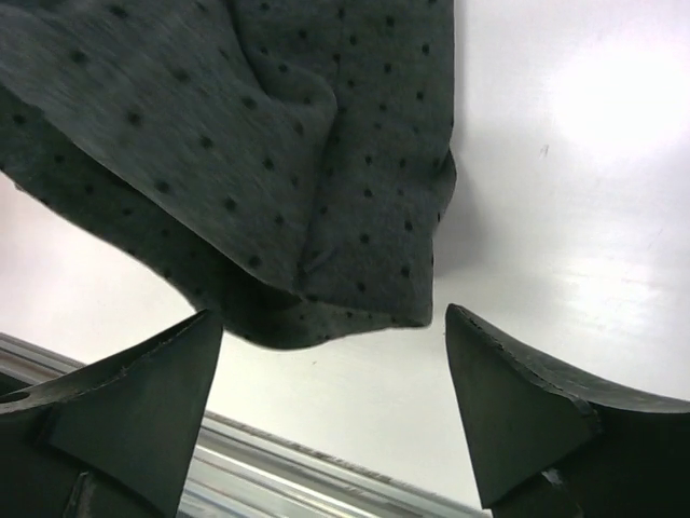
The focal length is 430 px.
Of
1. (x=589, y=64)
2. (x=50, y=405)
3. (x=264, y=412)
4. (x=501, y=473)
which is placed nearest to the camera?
(x=50, y=405)

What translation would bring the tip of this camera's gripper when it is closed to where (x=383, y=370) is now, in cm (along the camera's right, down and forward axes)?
(3.0, 5.4, 13.9)

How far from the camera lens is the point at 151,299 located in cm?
36.0

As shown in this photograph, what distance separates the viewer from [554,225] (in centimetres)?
22.0

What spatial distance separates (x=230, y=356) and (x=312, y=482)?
0.124 m

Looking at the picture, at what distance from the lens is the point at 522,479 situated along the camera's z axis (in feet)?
0.276

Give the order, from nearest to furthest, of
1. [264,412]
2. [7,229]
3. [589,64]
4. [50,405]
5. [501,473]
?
1. [50,405]
2. [501,473]
3. [589,64]
4. [264,412]
5. [7,229]

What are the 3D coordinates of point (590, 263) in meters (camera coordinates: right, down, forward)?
(0.126, 0.001, 0.219)

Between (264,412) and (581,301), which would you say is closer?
(581,301)

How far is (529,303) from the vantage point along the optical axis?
23.6cm

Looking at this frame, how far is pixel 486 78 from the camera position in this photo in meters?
0.214

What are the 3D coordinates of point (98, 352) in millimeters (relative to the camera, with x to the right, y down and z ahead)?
(-243, 88, 414)

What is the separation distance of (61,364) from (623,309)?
19.65 inches

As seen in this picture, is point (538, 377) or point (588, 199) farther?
point (588, 199)

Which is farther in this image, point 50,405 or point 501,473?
point 501,473

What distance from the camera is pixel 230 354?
1.120 feet

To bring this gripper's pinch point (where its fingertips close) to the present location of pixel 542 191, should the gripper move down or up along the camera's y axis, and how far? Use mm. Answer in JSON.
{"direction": "up", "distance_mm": 55}

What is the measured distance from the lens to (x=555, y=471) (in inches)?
2.77

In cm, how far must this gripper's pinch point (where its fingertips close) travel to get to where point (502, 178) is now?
13.1

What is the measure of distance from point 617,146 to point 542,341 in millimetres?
109

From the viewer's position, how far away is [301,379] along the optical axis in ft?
1.046

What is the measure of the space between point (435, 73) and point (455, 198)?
0.217 feet

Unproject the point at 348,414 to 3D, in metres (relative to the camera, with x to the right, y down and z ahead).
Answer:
(0.001, 0.111, 0.310)

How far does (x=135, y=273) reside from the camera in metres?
0.360

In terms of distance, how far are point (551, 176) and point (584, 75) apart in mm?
48

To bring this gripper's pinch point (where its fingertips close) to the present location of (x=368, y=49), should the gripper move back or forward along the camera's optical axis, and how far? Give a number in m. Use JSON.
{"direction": "forward", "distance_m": 0.050}

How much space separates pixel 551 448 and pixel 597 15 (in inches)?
7.88
